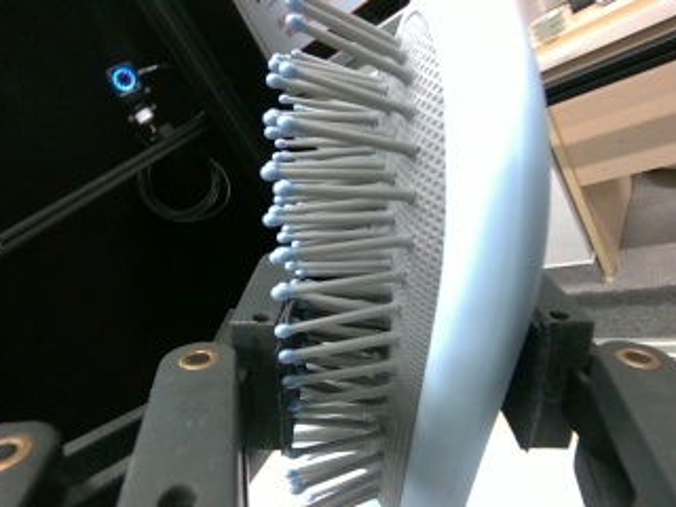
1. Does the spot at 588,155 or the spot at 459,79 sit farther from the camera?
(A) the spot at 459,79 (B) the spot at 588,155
B
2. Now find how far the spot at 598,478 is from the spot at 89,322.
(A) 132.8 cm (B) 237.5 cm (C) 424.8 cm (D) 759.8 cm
A
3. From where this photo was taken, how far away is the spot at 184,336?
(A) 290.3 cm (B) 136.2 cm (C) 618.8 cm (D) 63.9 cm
B
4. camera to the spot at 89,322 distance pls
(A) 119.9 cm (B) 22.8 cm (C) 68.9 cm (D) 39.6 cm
A
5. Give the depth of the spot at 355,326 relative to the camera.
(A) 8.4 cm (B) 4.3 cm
A
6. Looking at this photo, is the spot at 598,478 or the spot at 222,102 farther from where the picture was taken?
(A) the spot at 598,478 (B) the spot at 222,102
B
